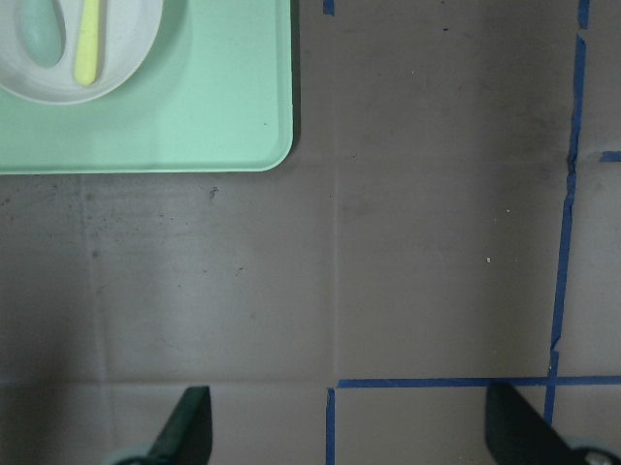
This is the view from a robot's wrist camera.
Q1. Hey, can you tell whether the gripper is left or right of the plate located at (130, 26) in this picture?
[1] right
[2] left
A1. 1

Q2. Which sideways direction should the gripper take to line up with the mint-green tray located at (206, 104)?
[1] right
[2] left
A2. 2

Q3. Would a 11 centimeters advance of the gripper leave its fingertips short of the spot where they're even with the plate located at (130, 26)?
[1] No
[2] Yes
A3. 2

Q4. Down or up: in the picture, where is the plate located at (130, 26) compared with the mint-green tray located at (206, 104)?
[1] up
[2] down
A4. 1

